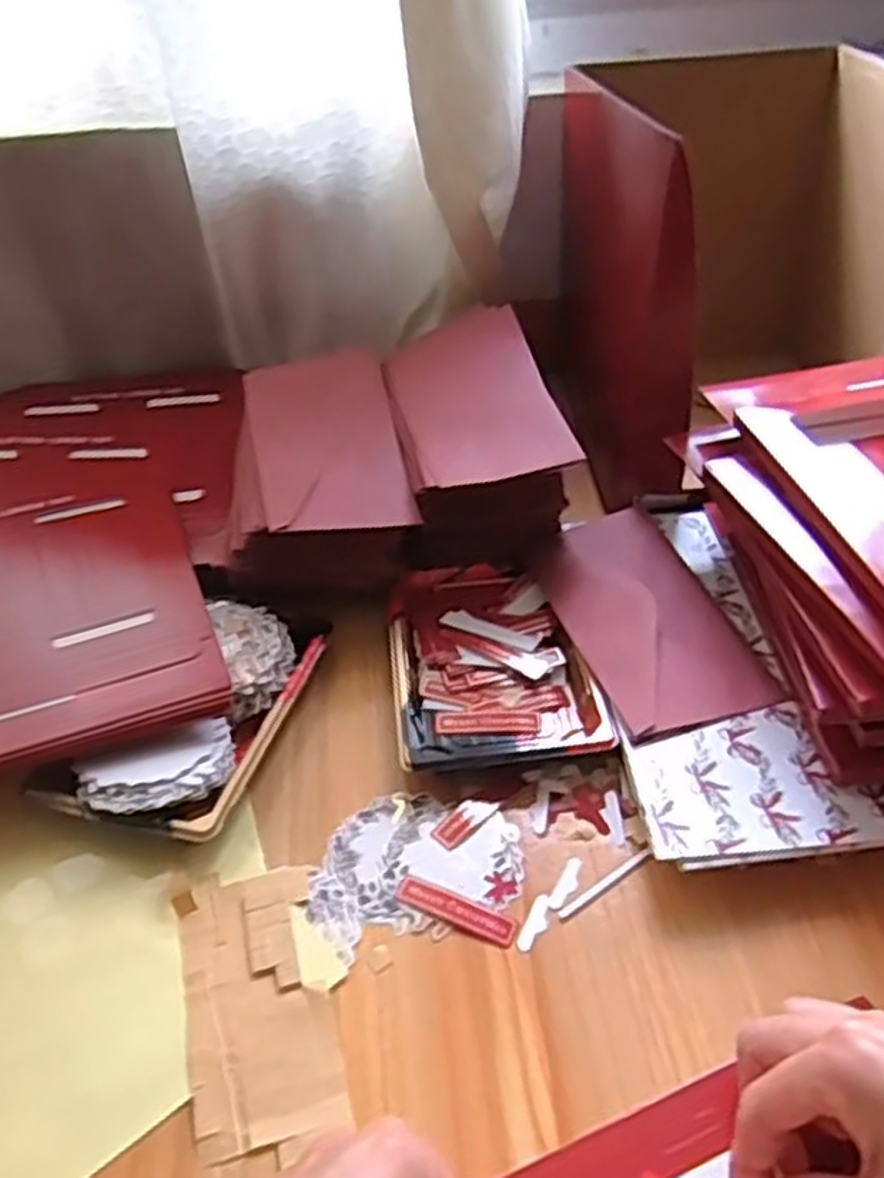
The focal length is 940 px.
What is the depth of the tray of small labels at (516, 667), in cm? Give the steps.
Opposite edges: (395, 720), (613, 720)
Physical span ≈ 12.8 cm
Span in the image = 613 - 395 = 218 px
Distance from the camera = focal length · physical span / span in the image = 940 · 12.8 / 218 = 55.2 cm
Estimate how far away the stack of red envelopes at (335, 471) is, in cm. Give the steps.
Opposite edges: (328, 354), (328, 590)
Physical span ≈ 15.7 cm
Span in the image = 590 - 354 = 236 px
Distance from the camera = focal length · physical span / span in the image = 940 · 15.7 / 236 = 62.5 cm
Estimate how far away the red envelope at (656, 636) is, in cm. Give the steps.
Opposite edges: (578, 525), (710, 723)
Physical span ≈ 13.8 cm
Span in the image = √((710 - 578)² + (723 - 525)²) = 238 px
Distance from the camera = focal length · physical span / span in the image = 940 · 13.8 / 238 = 54.5 cm
